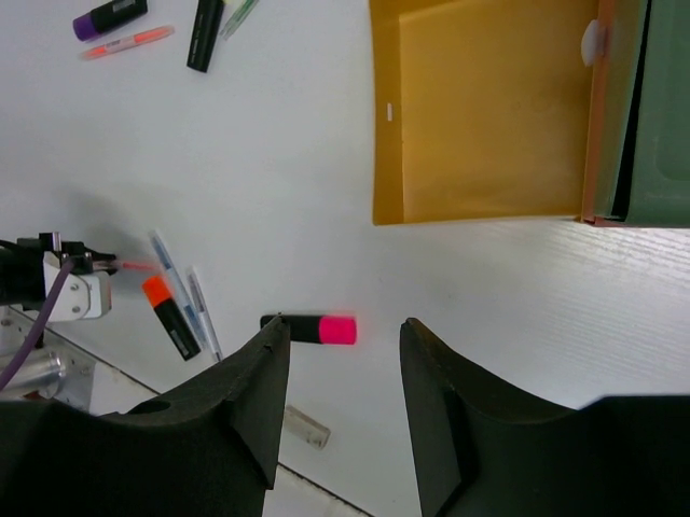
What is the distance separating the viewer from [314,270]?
1.379ft

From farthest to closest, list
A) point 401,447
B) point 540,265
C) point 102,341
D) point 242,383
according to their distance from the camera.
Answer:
point 102,341 → point 401,447 → point 540,265 → point 242,383

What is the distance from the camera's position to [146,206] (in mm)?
503

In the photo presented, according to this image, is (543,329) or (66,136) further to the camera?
(66,136)

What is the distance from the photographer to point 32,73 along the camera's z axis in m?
0.563

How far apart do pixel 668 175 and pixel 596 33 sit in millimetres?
129

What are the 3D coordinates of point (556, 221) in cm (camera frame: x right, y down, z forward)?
(16.0, -3.3, 33.0)

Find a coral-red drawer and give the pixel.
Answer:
[604, 108]

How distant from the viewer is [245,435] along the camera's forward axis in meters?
0.082

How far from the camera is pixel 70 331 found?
1.909 feet

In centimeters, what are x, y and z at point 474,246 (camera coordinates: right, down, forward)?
(10.3, -1.5, 35.7)

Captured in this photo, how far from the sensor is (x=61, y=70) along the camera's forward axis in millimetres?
540

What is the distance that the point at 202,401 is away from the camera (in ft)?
0.251

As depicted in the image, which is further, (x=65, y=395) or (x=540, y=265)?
(x=65, y=395)

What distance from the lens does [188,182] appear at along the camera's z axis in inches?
18.64

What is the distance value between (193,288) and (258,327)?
0.315ft

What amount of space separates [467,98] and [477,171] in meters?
0.060

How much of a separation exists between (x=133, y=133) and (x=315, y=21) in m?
0.260
